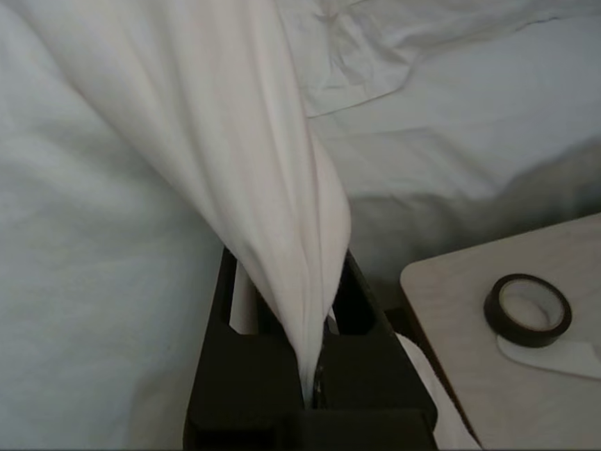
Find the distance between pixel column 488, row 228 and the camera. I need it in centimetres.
47.7 cm
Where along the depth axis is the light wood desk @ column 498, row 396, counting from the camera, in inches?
14.1 in
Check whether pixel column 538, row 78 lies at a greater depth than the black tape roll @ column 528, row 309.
yes
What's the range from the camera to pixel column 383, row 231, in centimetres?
45.1 cm
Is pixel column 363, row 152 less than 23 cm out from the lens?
no
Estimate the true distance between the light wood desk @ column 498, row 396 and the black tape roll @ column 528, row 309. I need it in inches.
3.1 in
